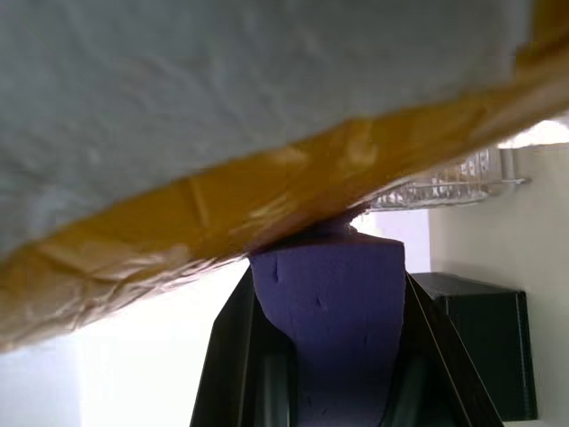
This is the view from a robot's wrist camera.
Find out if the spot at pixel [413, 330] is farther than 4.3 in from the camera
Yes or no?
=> no
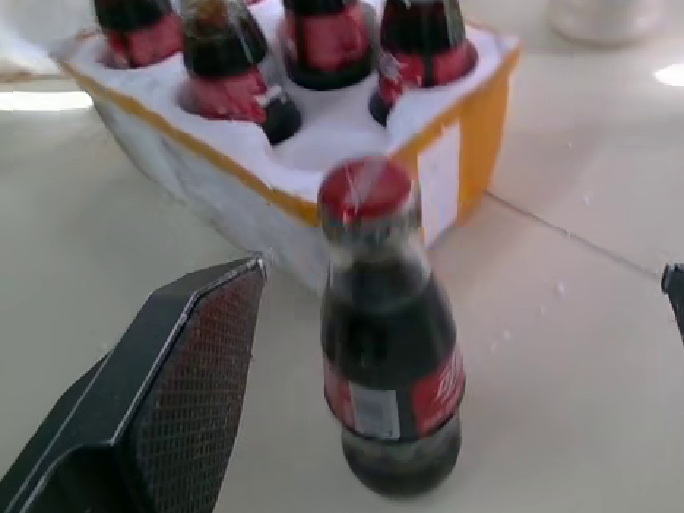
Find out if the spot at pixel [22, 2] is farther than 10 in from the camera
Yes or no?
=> yes
